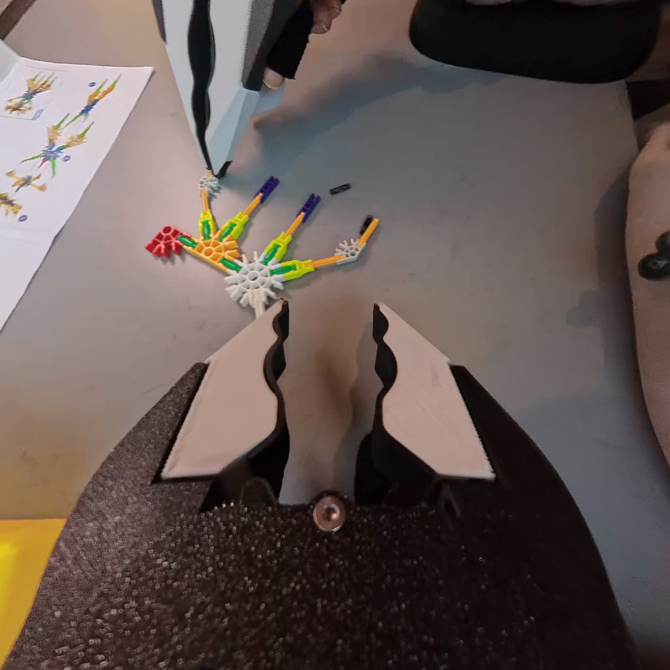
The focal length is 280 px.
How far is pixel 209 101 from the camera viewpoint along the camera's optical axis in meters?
0.173

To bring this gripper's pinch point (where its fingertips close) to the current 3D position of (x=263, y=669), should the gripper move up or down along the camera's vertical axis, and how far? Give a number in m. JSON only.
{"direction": "down", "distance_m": 0.058}

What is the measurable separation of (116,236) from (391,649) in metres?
0.261

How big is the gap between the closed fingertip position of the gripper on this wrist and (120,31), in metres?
0.385

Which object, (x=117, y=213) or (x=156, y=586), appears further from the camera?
(x=117, y=213)

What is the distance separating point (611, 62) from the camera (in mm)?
206

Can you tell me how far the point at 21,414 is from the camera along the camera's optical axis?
0.167 meters

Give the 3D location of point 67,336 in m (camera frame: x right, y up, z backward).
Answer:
(-0.172, -0.001, -0.181)

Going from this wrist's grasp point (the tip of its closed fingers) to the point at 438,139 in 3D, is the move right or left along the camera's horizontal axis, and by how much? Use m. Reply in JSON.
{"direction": "right", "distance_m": 0.078}

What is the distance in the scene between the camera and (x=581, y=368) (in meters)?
0.153

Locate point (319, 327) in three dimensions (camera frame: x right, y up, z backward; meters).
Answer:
(-0.009, 0.005, -0.172)

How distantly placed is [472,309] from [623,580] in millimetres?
138

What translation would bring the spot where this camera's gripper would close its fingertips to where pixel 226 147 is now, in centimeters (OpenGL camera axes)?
(-7.3, 11.2, -3.7)

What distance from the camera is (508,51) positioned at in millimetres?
216

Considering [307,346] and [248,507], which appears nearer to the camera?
[248,507]

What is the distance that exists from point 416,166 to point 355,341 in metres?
0.140

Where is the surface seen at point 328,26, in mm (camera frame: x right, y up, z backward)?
(-4, 198, -181)

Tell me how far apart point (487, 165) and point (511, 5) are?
13.7 cm

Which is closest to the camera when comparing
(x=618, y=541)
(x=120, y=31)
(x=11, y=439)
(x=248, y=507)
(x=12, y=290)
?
(x=248, y=507)

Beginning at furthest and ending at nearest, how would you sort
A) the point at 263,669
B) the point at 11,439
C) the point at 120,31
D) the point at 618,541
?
the point at 120,31, the point at 11,439, the point at 618,541, the point at 263,669

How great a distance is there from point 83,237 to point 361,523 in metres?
0.266

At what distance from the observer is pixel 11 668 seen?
1.52 inches

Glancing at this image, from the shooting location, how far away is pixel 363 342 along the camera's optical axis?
6.56 inches

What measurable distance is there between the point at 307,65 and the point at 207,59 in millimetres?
114

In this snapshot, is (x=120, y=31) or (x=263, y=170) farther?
(x=120, y=31)

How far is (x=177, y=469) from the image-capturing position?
2.48 inches

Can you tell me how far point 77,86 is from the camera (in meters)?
0.260
